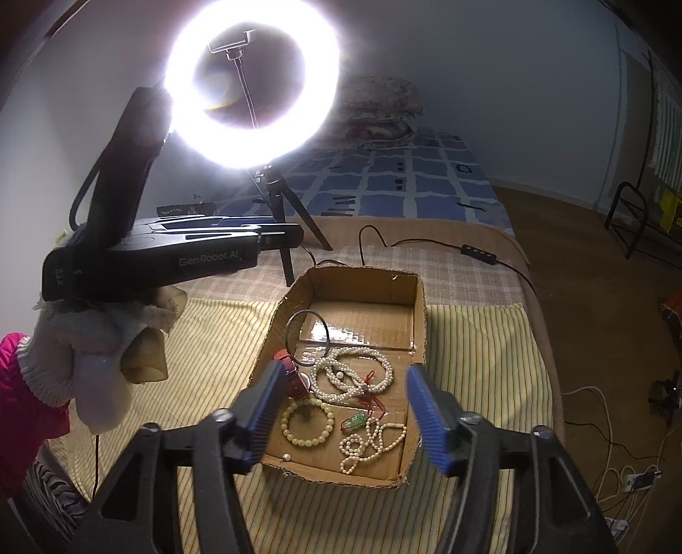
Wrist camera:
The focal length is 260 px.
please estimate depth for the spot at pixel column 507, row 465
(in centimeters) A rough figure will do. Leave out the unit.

6

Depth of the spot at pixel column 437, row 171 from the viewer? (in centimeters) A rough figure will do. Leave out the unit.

79

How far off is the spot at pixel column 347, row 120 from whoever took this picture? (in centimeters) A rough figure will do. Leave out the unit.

90

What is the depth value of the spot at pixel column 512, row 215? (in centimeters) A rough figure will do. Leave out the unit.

114

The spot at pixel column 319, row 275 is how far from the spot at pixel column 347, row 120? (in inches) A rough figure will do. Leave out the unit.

34

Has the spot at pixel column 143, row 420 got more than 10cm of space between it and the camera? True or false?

true

